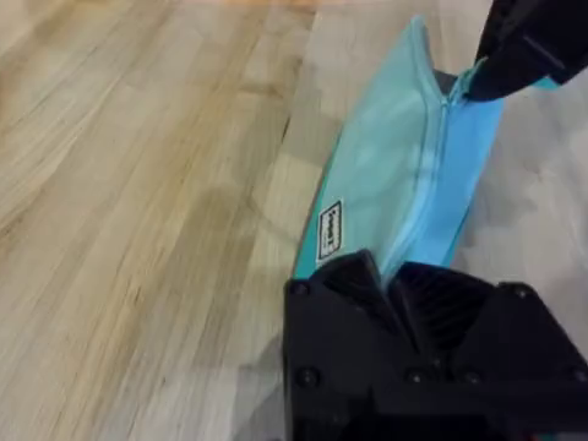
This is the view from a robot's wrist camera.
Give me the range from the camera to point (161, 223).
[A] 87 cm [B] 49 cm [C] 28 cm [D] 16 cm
C
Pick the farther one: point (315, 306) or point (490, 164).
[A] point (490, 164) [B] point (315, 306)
A
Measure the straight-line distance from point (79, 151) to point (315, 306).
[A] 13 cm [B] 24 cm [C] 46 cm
B
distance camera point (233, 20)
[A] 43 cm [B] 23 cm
A
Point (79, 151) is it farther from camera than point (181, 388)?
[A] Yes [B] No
A
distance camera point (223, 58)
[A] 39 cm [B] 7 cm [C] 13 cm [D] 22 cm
A
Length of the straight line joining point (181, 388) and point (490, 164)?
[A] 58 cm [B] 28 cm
B
